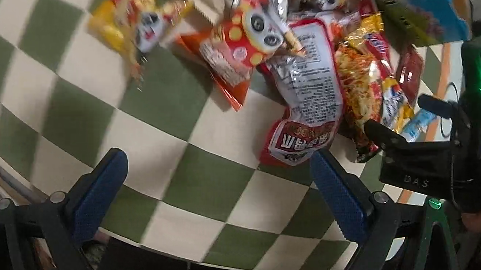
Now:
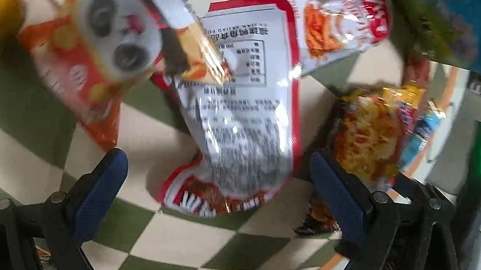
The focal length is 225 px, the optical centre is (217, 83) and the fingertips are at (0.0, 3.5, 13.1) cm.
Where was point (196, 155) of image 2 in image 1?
[283, 114]
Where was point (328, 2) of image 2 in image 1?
[341, 19]
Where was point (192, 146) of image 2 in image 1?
[280, 108]
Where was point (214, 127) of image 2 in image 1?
[299, 86]
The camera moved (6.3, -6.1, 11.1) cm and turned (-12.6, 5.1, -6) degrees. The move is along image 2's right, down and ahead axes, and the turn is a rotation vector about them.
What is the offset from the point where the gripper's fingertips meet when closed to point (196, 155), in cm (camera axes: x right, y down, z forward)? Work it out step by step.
Match in image 1: (283, 114)
Lens distortion: small
Without the rotation = (283, 114) rotated by (12.6, -5.1, 6) degrees = (260, 70)
Disparity in y = 70 - 155 = -85 px
Pixels from centre = 70 - 83 = -13 px
Depth = (focal length × move down - pixels from centre × move ahead) / disparity = (225 × (-6.1) - (-13) × 11.1) / (-85) = (-1372.5 - (-144.3)) / (-85) = -1228.2 / (-85) = 14.4 cm
Right of the camera ≈ -1.4 cm
Down from the camera ≈ 4.9 cm
From the fingertips = (right, down, depth) - fingertips = (-1.4, 4.9, 14.4) - (0.0, 3.5, 13.1) = (-1.4, 1.4, 1.3) cm
If I closed now, would that point be between the fingertips? maybe
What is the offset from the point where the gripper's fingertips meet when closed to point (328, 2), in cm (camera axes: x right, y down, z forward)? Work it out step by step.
Match in image 1: (341, 19)
Lens distortion: too large to triangulate
Depth ≈ 11.1 cm
Right of the camera ≈ 6.3 cm
Down from the camera ≈ -4.6 cm
From the fingertips = (right, down, depth) - fingertips = (6.3, -4.6, 11.1) - (0.0, 3.5, 13.1) = (6.3, -8.1, -2.0) cm
If I closed now, would that point be between the fingertips? no
